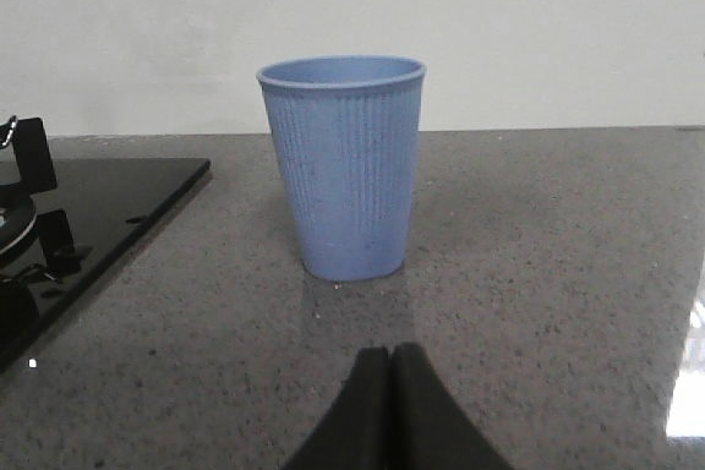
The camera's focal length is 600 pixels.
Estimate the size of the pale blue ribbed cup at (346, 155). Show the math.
Physical size ≈ 12.1 cm
Opposite edges: (340, 57), (355, 279)
Size in the image = √((355 - 340)² + (279 - 57)²) = 223 px
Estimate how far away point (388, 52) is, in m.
0.560
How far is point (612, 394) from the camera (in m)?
0.234
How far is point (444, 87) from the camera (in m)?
0.575
